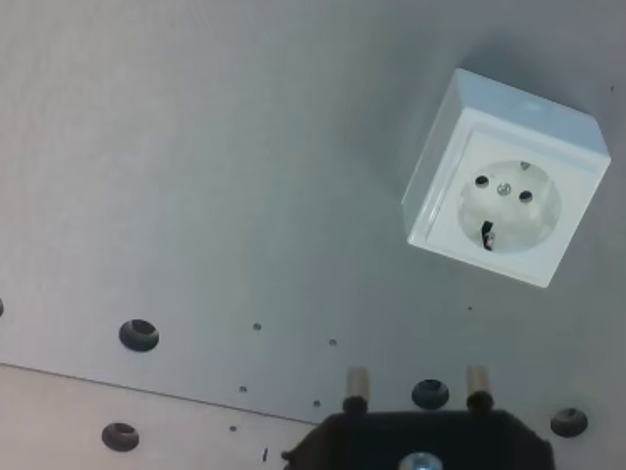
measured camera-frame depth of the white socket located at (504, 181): 39.4 cm
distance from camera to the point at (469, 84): 39.5 cm
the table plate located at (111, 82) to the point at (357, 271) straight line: 13.3 cm
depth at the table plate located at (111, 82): 42.6 cm
